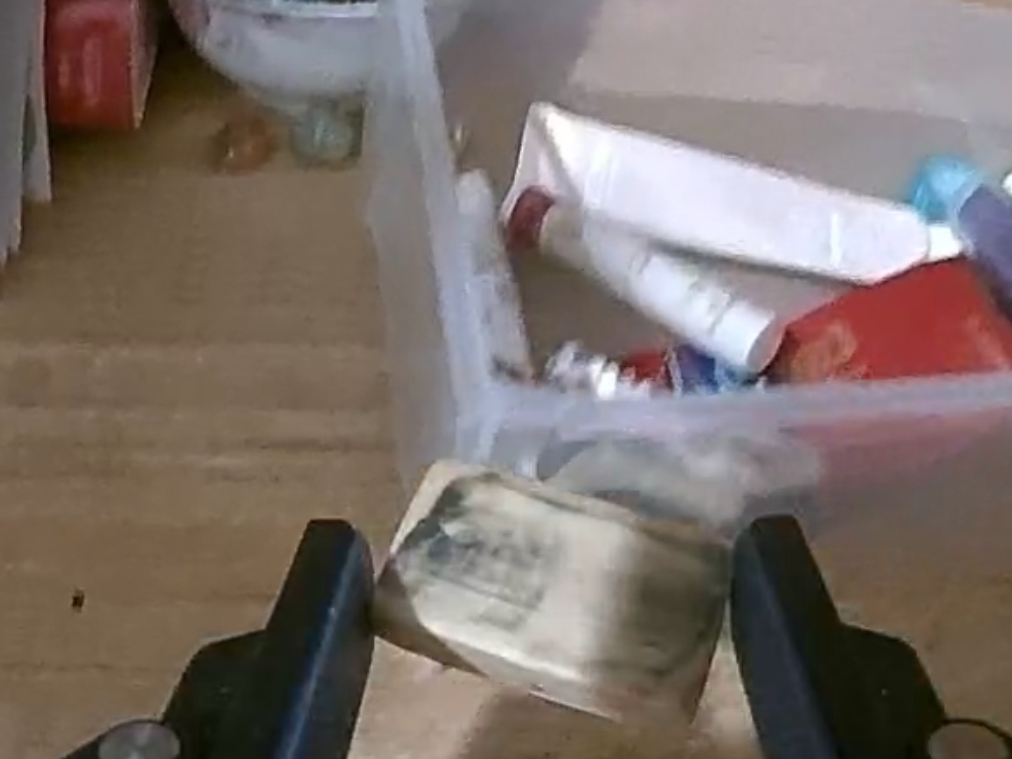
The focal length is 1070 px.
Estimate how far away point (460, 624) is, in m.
0.115
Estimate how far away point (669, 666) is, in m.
0.116
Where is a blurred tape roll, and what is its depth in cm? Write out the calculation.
Position in the image: (553, 607)
Endpoints: (527, 694), (578, 494)
Size in the image = √((578 − 527)² + (694 − 494)²) = 206 px
Physical size ≈ 2.4 cm
Distance = focal length × physical size / size in the image = 1070 × 2.4 / 206 = 12.5 cm
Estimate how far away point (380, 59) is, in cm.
26.0
